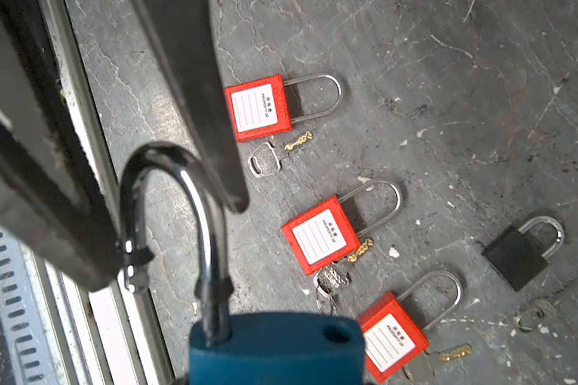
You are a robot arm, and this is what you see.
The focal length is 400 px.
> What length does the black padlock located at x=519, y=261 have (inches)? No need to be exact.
2 inches
